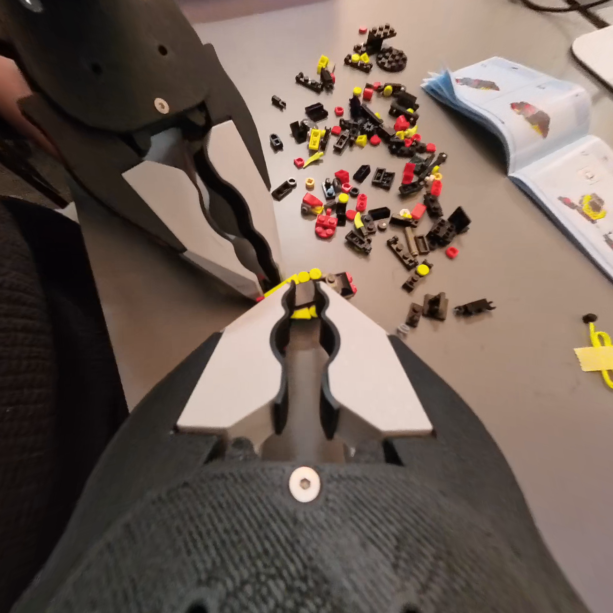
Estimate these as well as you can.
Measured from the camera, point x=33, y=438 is 11.8 centimetres away.
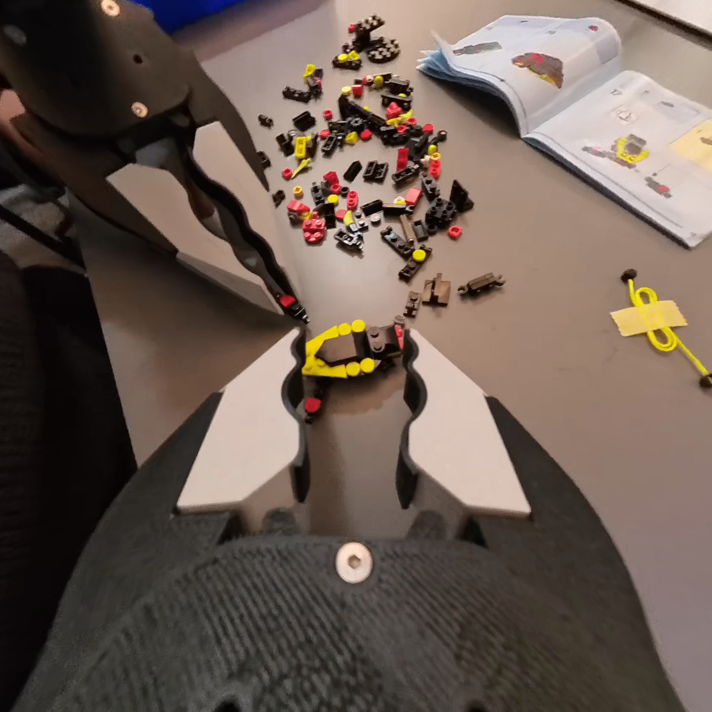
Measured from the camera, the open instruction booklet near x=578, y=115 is 22.2 centimetres away.
